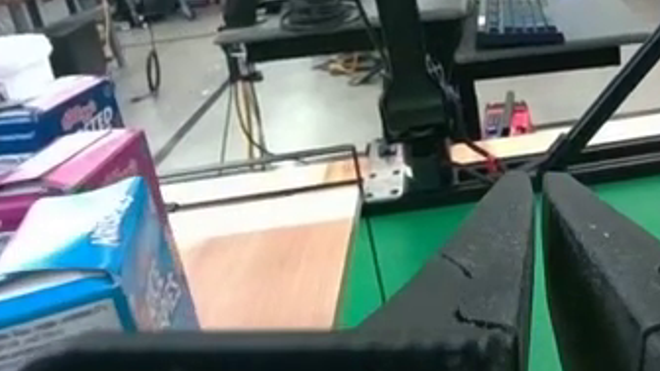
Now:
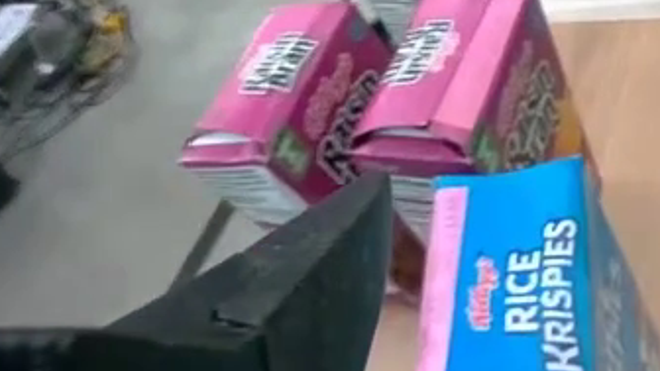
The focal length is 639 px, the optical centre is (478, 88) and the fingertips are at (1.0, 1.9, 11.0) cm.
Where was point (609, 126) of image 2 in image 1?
[217, 295]
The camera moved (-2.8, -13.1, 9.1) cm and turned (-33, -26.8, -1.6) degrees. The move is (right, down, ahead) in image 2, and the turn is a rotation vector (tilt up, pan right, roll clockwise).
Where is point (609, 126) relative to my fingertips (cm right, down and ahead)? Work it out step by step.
Match in image 1: (217, 295)
Lens distortion: small
With the camera's turn undone = (217, 295) rotated by (33, 26.8, 1.6) degrees = (538, -95)
Disparity in y = -95 - 126 = -221 px
Pixels from centre = -95 - 88 = -183 px
Depth = (focal length * move down - pixels from centre * move ahead) / disparity = (639 * (-13.1) - (-183) * 9.1) / (-221) = (-8370.9 - (-1665.3)) / (-221) = -6705.6 / (-221) = 30.3 cm
Right of the camera = (x - centre x) * depth / focal length = (609 - 478) * 30.3 / 639 = 6.2 cm
Down from the camera = (y - centre y) * depth / focal length = (126 - 88) * 30.3 / 639 = 1.8 cm
From the fingertips = (right, down, depth) - fingertips = (6.2, 1.8, 30.3) - (1.0, 1.9, 11.0) = (5.2, -0.1, 19.3) cm
Is that point where the fingertips would close? no
